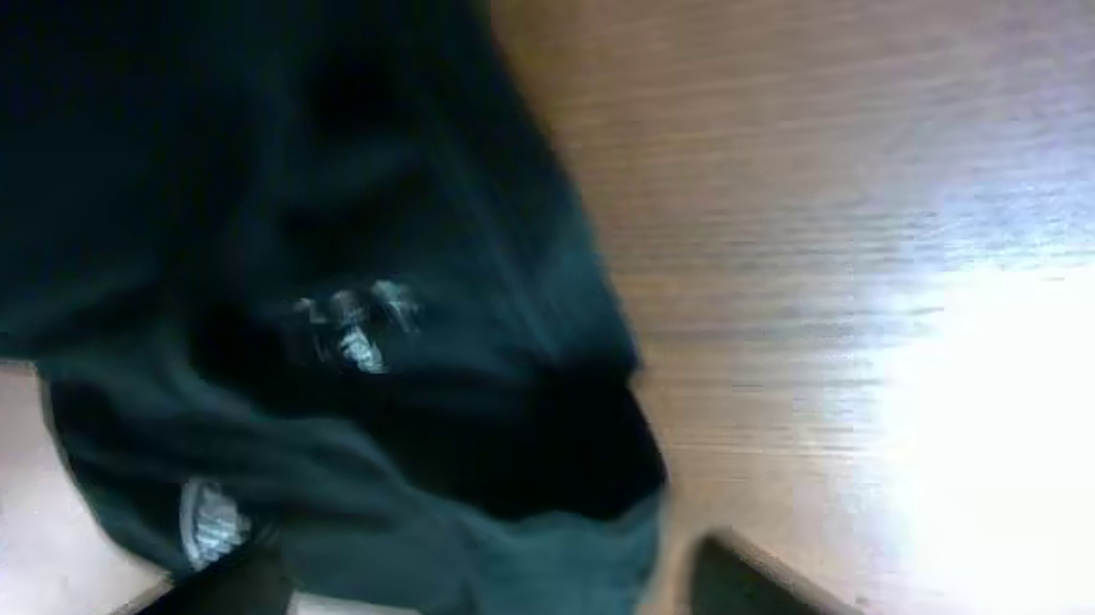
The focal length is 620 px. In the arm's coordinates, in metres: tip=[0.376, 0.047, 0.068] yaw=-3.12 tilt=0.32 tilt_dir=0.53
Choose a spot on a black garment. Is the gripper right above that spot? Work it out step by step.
Black garment: at (233, 206)
Where the gripper would land: (553, 366)
Gap right in the picture ≈ -0.074 m
Gap up in the picture ≈ 0.031 m
Picture right, in the arm's axes = (cos(yaw), sin(yaw)) = (cos(-3.12), sin(-3.12)) = (-1.000, -0.022)
Picture up, in the arm's axes = (-sin(yaw), cos(yaw)) = (0.022, -1.000)
Move = gap right * picture right + gap up * picture up = -0.074 * (-1.000, -0.022) + 0.031 * (0.022, -1.000) = (0.075, -0.029) m
Goal = tip + move = (0.376, 0.047) + (0.075, -0.029) = (0.451, 0.018) m
Length of the move = sqrt(0.075^2 + (-0.029)^2) = 0.080 m
Lined up (within 0.02 m)? 0.080 >= 0.02, so no
